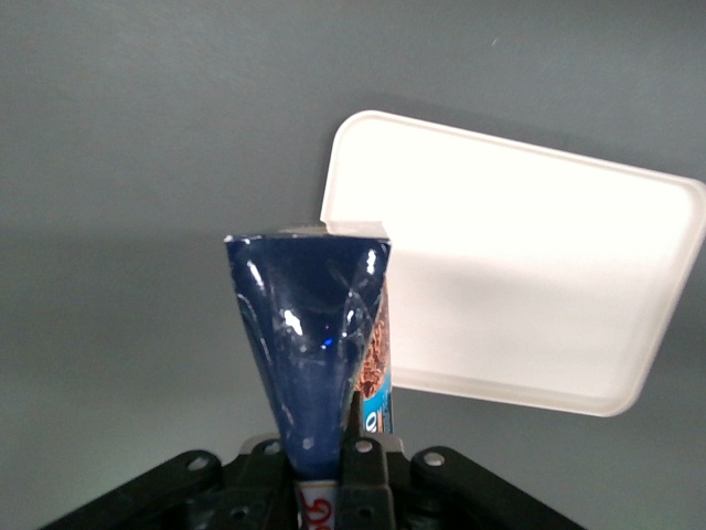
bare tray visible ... Yes
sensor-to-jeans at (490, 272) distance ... Not in view
